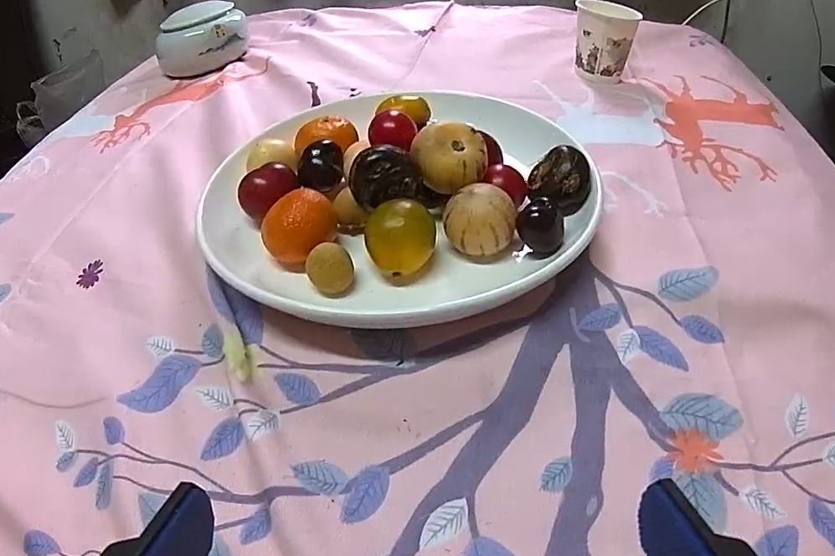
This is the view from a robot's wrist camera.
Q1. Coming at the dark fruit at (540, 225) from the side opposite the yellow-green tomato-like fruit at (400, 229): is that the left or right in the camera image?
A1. right

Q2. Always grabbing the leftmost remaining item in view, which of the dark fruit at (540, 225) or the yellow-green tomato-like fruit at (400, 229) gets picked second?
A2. the dark fruit

